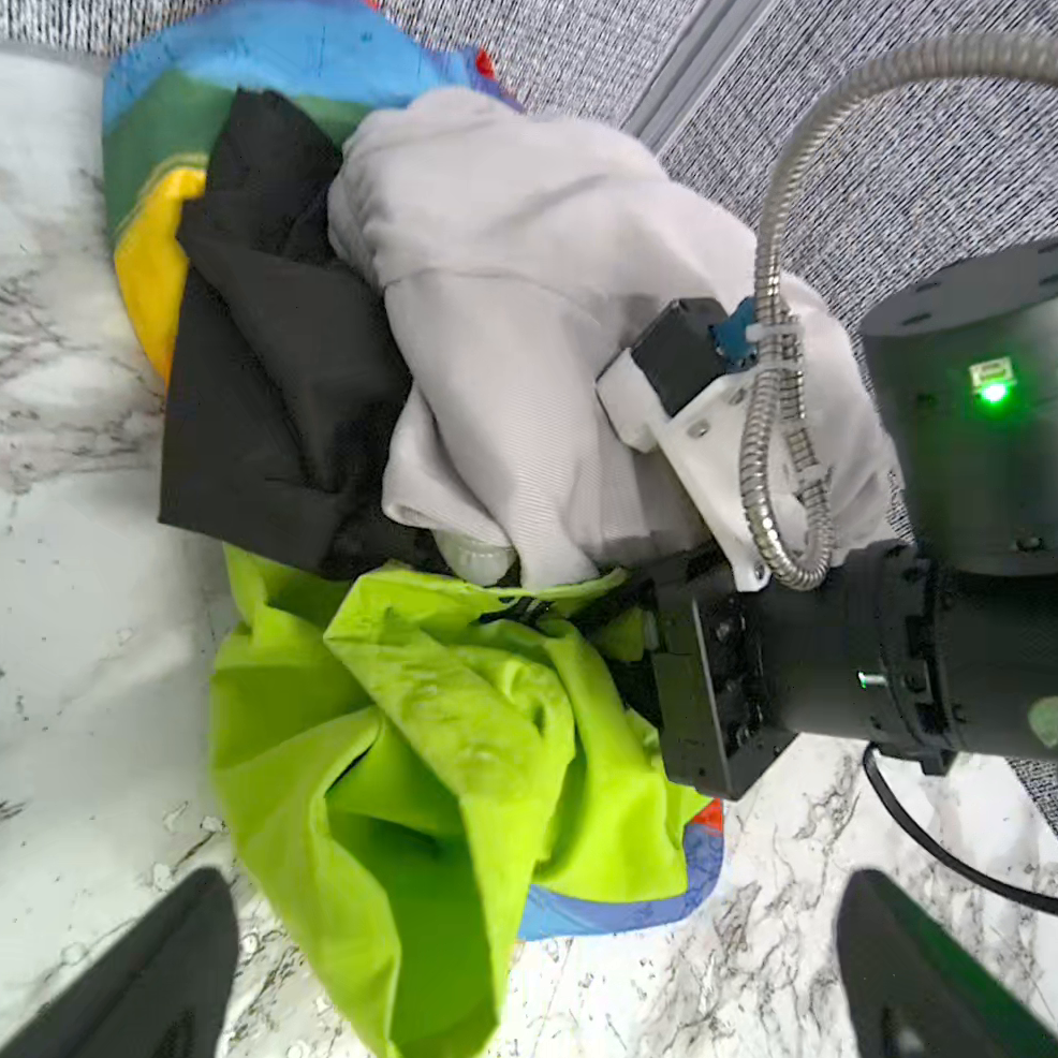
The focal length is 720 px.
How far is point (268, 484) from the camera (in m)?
0.245
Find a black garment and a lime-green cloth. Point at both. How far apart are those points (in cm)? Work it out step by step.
Black garment: pixel (287, 370), depth: about 25.2 cm
Lime-green cloth: pixel (437, 764), depth: about 17.7 cm
Gap across the image: about 12.0 cm
Depth gap = 25.2 - 17.7 = 7.5 cm
Distance = sqrt(gap across the image^2 + depth gap^2) = sqrt(12.0^2 + 7.5^2) = 14.2 cm
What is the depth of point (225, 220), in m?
0.295
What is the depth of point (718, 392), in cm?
23.1
